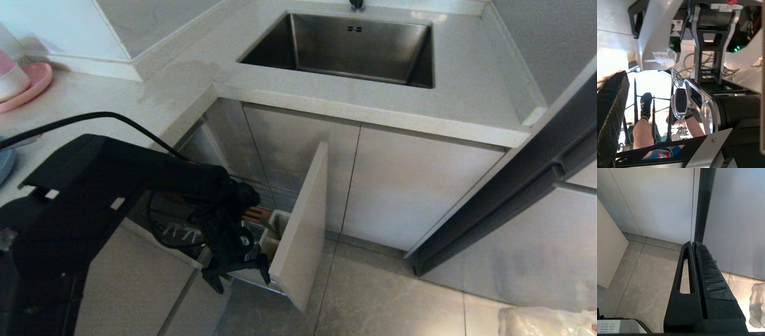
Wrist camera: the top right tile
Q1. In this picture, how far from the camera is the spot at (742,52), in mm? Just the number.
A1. 818

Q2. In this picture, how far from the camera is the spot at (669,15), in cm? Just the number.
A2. 59.0

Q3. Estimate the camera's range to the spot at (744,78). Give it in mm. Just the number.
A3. 1755

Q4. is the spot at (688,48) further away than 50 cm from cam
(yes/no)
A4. yes

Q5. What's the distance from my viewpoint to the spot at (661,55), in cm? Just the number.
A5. 79.7

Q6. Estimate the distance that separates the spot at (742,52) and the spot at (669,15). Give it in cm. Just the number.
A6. 38.1

